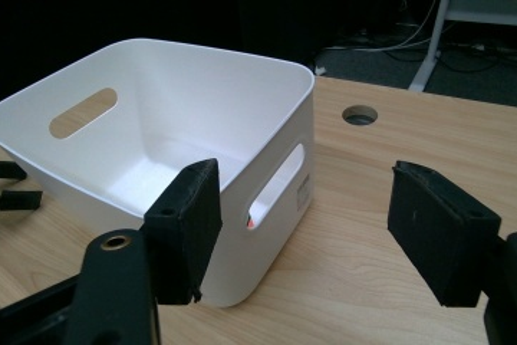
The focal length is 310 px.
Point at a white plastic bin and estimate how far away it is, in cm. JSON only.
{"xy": [208, 102], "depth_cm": 36.4}
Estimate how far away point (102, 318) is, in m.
0.05
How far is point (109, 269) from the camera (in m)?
0.06
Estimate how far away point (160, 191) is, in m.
0.38
